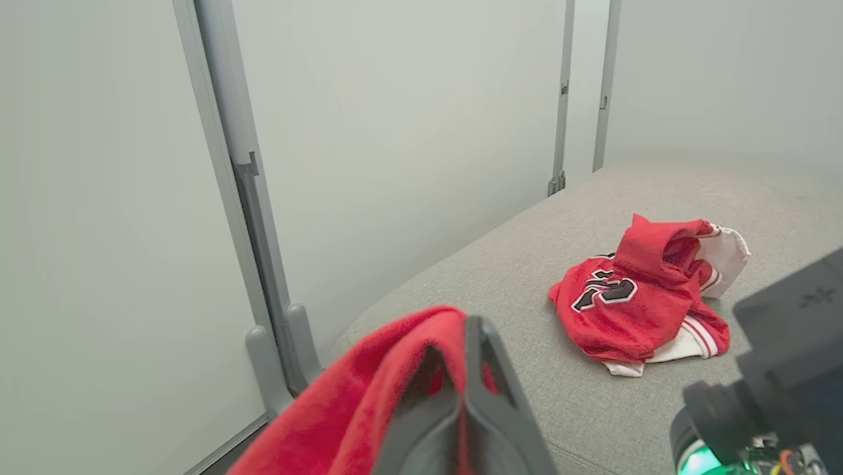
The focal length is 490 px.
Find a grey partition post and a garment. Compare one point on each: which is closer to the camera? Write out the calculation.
Grey partition post: at (220, 23), depth ≈ 61.8 cm
Garment: at (638, 319), depth ≈ 46.8 cm
Comparison: 46.8 < 61.8
Answer: garment
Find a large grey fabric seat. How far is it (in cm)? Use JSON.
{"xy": [602, 412], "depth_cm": 44.0}
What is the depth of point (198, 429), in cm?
74.0
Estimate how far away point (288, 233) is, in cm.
79.7
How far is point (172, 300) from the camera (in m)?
0.658
